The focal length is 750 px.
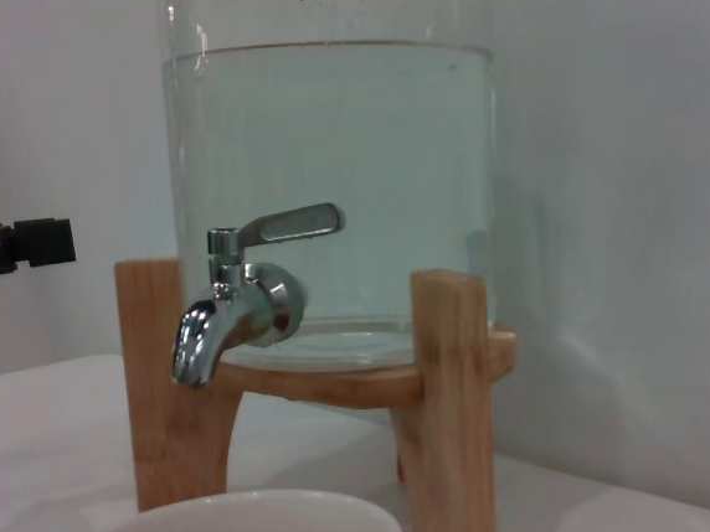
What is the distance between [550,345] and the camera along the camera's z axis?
450 mm

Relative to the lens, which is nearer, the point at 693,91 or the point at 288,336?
the point at 288,336

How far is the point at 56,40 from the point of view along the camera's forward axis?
0.773m

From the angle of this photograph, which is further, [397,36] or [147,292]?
[147,292]

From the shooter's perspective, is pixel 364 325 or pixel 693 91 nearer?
pixel 364 325

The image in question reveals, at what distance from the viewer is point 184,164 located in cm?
32.1

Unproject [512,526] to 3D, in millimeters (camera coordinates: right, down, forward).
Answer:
(81, 135, 390)

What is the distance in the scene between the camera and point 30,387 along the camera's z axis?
694 millimetres

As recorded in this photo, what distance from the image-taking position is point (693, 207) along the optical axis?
1.261 ft

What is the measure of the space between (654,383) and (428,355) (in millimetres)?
183

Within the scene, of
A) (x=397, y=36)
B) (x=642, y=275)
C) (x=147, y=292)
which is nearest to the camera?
(x=397, y=36)

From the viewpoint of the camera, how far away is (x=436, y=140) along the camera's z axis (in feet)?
0.998

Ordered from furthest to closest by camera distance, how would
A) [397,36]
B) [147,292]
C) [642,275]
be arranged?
[642,275]
[147,292]
[397,36]

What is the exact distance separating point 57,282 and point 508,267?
568 millimetres

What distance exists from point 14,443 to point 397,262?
37.7cm

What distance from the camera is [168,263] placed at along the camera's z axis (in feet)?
1.214

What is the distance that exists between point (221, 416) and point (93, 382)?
36.9 cm

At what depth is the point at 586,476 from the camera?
445 millimetres

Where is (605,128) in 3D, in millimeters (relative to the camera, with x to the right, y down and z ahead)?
(136, -75, 409)

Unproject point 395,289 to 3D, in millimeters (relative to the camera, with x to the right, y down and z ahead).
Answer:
(16, 10, 305)

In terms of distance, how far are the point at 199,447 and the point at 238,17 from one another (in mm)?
209

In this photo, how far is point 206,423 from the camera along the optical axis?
14.87 inches

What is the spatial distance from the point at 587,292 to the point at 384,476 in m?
0.165
